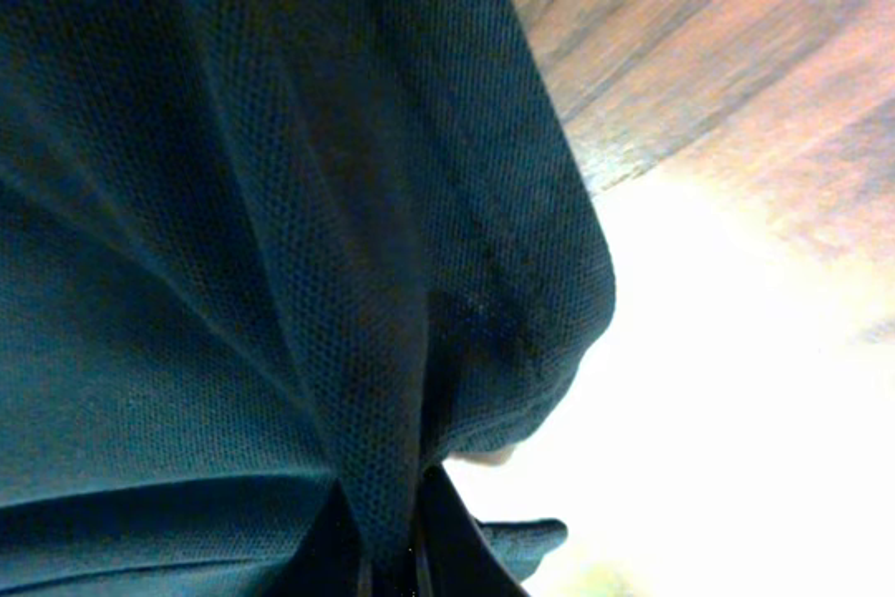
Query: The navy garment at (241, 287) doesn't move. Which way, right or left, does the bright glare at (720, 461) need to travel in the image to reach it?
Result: left
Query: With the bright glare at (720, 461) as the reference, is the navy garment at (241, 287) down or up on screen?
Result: up
